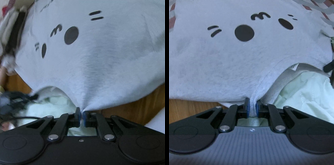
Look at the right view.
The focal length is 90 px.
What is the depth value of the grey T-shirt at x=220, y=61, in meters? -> 0.172
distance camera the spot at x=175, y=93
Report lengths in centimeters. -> 14.2
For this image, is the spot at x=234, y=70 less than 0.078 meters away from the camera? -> no
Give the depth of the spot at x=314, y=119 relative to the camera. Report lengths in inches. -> 2.5
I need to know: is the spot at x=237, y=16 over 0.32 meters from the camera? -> no
